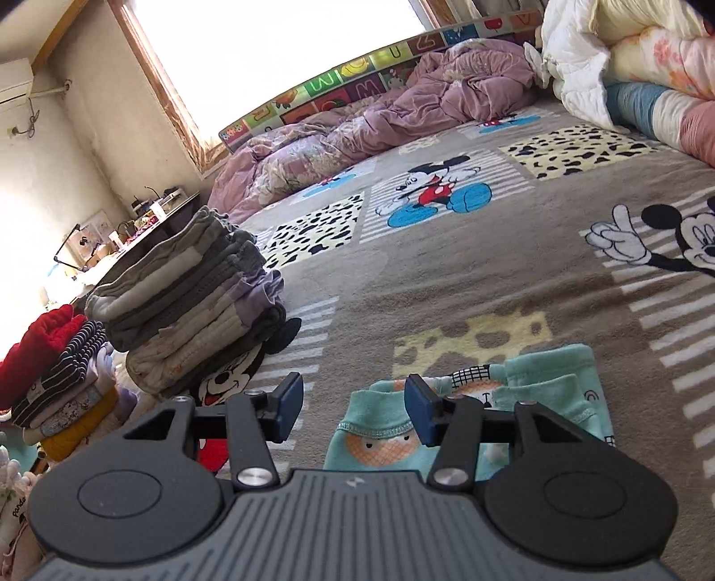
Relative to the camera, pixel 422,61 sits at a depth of 111.9 cm.
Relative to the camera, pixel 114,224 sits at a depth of 171.9 cm.
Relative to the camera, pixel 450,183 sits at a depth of 58.3 cm.
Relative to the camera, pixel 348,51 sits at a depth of 125.1 cm.
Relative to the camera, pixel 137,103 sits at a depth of 138.3 cm.
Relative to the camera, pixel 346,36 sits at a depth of 120.9 cm.
